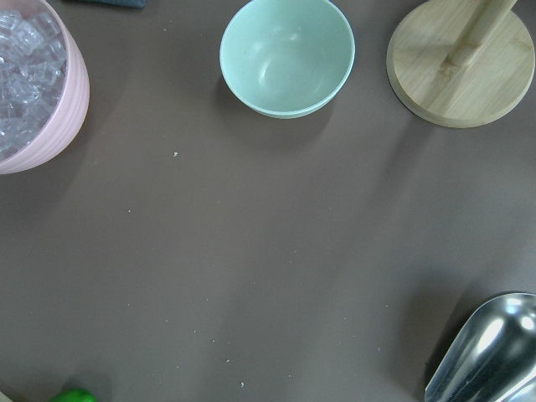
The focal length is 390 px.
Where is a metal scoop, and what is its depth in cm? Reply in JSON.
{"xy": [488, 366], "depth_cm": 35.7}
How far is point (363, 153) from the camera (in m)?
0.42
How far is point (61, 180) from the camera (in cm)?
45.3
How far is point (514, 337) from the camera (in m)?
0.35
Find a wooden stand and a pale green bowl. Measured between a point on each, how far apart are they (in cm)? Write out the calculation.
Wooden stand: at (461, 54), depth ≈ 38.9 cm
Pale green bowl: at (287, 50), depth ≈ 43.4 cm
Gap in the image plane ≈ 17.4 cm
Depth gap = 43.4 - 38.9 = 4.5 cm
Distance = √(gap in the image plane² + depth gap²) = √(17.4² + 4.5²) = 18.0 cm
